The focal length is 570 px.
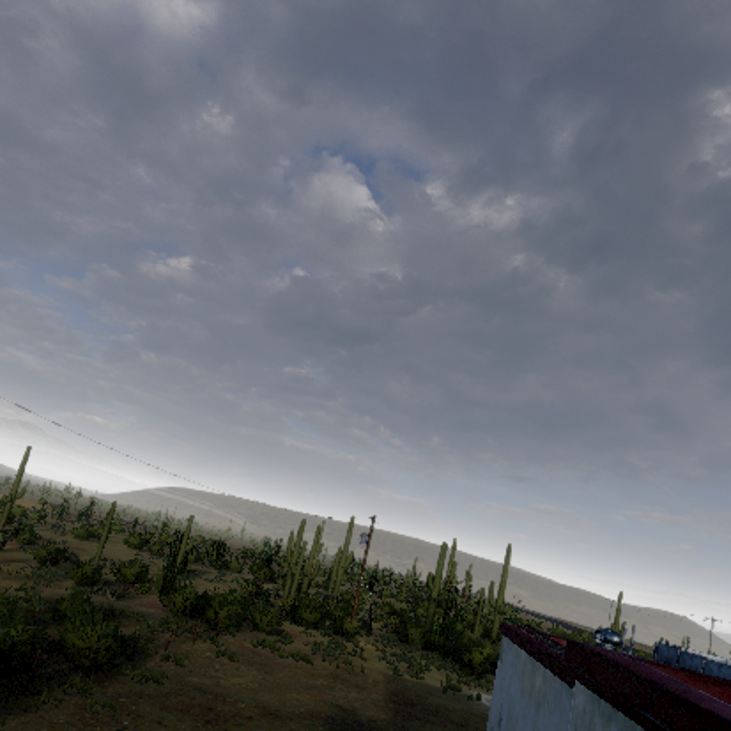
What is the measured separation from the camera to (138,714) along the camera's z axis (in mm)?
13739

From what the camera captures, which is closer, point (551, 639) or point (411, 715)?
point (551, 639)

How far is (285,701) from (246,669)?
3840mm

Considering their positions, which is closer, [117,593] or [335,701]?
[335,701]

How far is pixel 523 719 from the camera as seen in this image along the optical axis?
10.7 m

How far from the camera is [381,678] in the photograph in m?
25.8

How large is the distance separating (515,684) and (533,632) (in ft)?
7.14

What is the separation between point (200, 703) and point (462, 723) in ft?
35.9

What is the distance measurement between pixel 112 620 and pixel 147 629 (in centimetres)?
185

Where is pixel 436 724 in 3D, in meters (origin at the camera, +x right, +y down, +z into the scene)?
(2.56, 13.48, 19.62)

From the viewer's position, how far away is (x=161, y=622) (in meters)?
24.9

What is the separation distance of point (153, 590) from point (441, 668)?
21.1 meters

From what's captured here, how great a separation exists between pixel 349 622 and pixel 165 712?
22.1 meters

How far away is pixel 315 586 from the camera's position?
70.0m

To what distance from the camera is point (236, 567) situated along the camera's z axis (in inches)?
2621

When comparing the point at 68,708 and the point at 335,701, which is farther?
the point at 335,701

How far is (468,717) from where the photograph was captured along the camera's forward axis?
2206 cm

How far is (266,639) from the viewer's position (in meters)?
27.7

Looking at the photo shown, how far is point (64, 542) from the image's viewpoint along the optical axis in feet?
187

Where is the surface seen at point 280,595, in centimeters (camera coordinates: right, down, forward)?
(-852, 2341, 5323)

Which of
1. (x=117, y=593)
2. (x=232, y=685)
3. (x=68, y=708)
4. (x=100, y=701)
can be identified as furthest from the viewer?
(x=117, y=593)

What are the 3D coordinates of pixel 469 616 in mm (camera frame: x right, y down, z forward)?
(13045, 32817, 69313)

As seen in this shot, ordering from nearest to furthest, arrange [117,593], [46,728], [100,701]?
[46,728], [100,701], [117,593]
